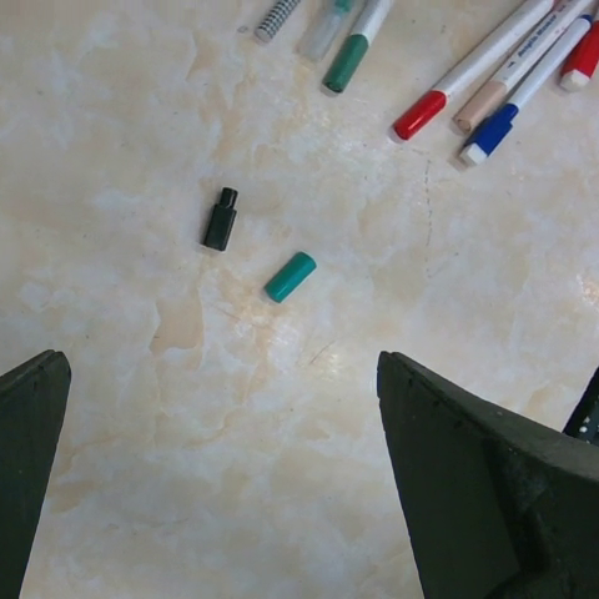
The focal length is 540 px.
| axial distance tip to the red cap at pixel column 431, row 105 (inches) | 7.8 |
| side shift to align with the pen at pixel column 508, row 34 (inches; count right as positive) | 6.5 |
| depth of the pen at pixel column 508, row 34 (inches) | 12.0 |
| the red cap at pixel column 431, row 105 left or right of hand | right |
